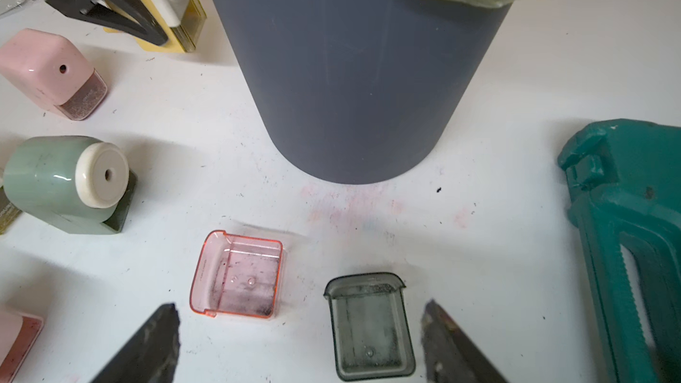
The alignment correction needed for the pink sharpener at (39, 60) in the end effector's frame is 26.0 centimetres to the left and 1.6 centimetres up.
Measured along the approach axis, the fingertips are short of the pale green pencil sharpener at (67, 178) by 13.7 centimetres.
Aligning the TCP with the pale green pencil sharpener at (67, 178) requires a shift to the left.
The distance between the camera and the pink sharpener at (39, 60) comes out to 31.6 centimetres.
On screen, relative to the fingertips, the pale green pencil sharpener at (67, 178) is higher.
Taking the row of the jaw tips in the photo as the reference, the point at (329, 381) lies below it.
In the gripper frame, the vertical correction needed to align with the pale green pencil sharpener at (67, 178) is 3.9 centimetres down.
